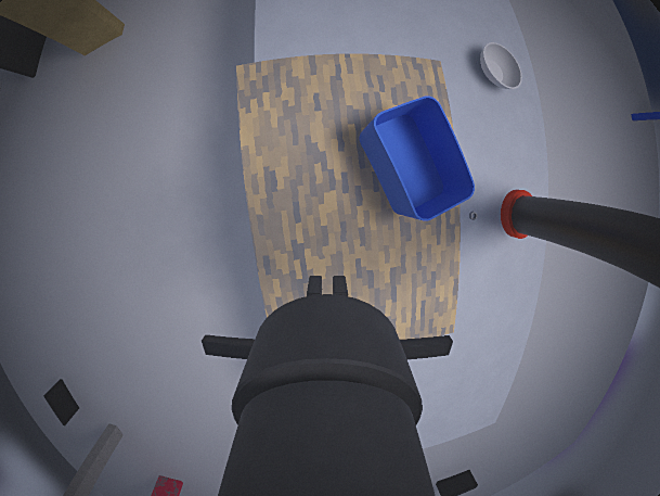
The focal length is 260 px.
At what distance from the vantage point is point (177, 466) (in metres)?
1.297

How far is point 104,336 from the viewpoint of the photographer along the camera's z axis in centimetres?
101.6

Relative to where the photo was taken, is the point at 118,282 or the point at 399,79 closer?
the point at 399,79

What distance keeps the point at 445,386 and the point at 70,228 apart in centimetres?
175.6

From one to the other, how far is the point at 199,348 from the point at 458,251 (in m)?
1.193

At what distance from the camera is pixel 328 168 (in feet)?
1.142

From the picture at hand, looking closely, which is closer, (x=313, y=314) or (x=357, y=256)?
(x=313, y=314)

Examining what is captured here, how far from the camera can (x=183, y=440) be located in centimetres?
121.8

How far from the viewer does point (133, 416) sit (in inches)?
45.42

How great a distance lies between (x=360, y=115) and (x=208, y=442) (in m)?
1.935

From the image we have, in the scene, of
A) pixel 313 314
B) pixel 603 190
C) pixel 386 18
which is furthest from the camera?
pixel 603 190

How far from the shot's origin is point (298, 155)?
13.41 inches

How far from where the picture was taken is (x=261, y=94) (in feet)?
1.037

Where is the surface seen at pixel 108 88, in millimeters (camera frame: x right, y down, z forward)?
(-1096, -805, 753)

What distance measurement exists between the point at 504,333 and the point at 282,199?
1.715ft

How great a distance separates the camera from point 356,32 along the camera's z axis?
0.995ft

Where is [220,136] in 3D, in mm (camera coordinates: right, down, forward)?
(-433, -447, 889)

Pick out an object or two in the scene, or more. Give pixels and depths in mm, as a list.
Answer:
- bowl (501, 66): 322 mm
- bin (417, 159): 352 mm
